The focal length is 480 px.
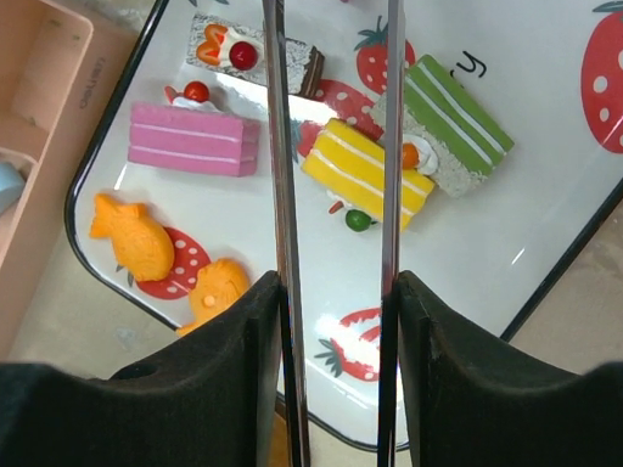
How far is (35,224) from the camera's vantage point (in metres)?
0.297

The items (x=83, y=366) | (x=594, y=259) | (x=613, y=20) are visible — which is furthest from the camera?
(x=83, y=366)

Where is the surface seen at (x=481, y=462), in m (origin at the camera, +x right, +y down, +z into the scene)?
(0.021, 0.029, 0.059)

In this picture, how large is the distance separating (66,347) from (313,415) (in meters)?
0.183

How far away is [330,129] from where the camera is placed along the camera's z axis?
0.246 metres

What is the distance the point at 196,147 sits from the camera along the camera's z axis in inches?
10.34

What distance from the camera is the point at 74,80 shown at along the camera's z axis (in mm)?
257

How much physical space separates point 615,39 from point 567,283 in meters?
0.133

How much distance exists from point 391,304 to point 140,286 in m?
0.215

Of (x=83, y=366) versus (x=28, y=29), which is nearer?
(x=28, y=29)

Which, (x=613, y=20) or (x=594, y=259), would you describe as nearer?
(x=613, y=20)

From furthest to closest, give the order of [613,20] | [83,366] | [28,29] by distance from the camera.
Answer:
[83,366], [28,29], [613,20]

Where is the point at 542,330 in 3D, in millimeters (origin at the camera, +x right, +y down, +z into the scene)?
(136, 57, 274)

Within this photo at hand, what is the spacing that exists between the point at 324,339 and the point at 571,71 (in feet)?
0.680

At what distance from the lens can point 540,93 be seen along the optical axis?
0.803 feet

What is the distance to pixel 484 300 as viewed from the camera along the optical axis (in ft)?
0.894

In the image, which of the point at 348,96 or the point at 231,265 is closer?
the point at 348,96

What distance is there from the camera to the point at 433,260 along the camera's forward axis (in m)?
0.275

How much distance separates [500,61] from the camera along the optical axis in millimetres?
246

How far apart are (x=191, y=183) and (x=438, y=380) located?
246 millimetres

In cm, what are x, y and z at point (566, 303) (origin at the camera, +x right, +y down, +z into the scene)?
(14.8, 4.1, 26.8)

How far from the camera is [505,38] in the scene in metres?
0.243

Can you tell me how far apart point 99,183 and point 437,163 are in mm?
207
